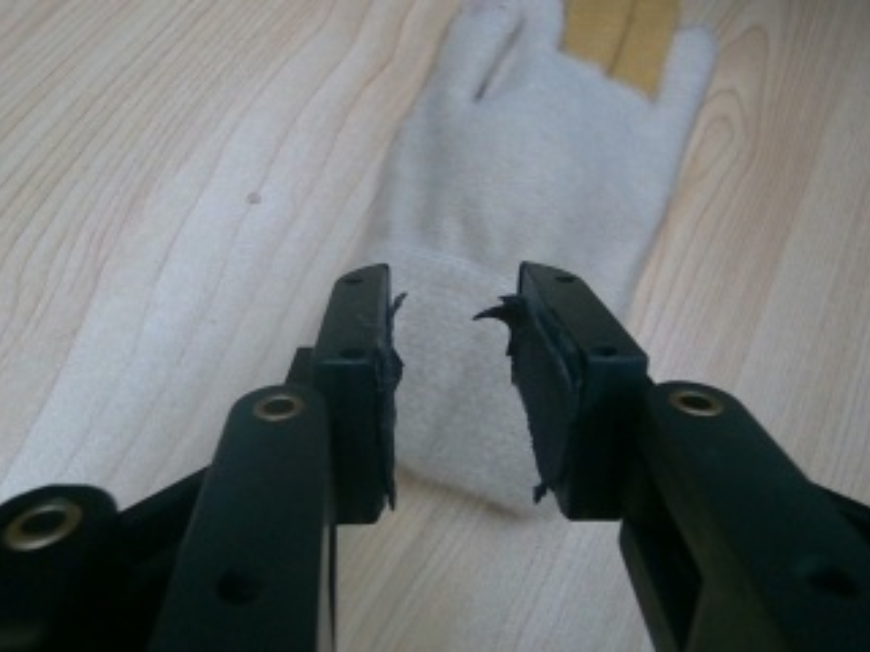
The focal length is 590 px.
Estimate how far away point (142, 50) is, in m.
0.196
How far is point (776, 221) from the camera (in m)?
0.195
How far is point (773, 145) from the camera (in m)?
0.206
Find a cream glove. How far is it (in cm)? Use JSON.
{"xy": [534, 164], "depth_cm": 15.7}
